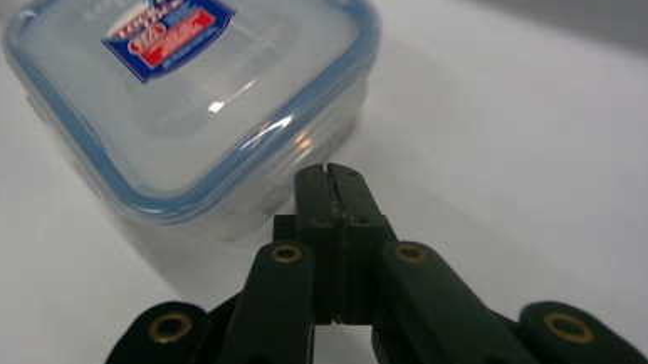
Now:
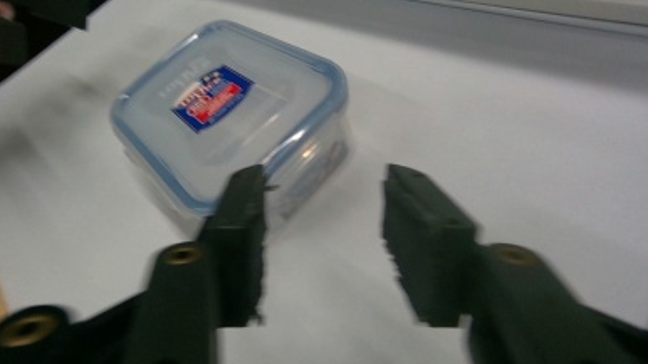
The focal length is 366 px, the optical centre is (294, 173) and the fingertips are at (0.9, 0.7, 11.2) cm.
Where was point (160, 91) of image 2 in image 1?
[86, 11]
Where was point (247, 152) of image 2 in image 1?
[226, 121]
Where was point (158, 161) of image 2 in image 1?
[80, 123]
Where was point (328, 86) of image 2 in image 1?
[351, 30]
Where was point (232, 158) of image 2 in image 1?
[200, 129]
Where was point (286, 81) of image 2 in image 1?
[285, 15]
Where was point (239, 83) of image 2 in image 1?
[211, 9]
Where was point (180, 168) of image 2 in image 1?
[112, 140]
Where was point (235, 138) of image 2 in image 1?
[205, 97]
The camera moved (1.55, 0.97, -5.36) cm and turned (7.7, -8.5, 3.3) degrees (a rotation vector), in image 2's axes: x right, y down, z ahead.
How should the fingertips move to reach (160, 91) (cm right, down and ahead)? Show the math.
In image 1: (86, 11)
Lens distortion: small
With the camera's turn undone = (86, 11) rotated by (-7.7, 8.5, -3.3) degrees = (153, 85)
Disparity in x = 153 - 160 = -7 px, too small to triangulate
Depth by eye ≈ 20.0 cm
Right of the camera = (x - centre x) · depth / focal length = (160 - 294) · 20.0 / 366 = -7.3 cm
Down from the camera = (y - centre y) · depth / focal length = (91 - 173) · 20.0 / 366 = -4.5 cm
From the fingertips = (right, down, depth) - fingertips = (-7.3, -4.5, 20.0) - (0.9, 0.7, 11.2) = (-8.2, -5.2, 8.8) cm
Is that point where the fingertips would close? no
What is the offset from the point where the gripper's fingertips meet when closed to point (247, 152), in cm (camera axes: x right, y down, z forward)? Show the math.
In image 1: (226, 121)
Lens distortion: small
With the camera's turn undone = (226, 121) rotated by (-7.7, 8.5, -3.3) degrees = (280, 173)
Disparity in x = 280 - 247 = 33 px
Pixels from centre = 280 - 294 = -14 px
Depth = (focal length · move right - pixels from centre · move ahead) / disparity = (366 · 1.55 - (-14) · (-5.36)) / 33 = (567.3 - 75.04) / 33 = 492.26 / 33 = 14.9 cm
Right of the camera = (x - centre x) · depth / focal length = (247 - 294) · 14.9 / 366 = -1.9 cm
Down from the camera = (y - centre y) · depth / focal length = (152 - 173) · 14.9 / 366 = -0.9 cm
From the fingertips = (right, down, depth) - fingertips = (-1.9, -0.9, 14.9) - (0.9, 0.7, 11.2) = (-2.8, -1.6, 3.7) cm
Is that point where the fingertips would close? no
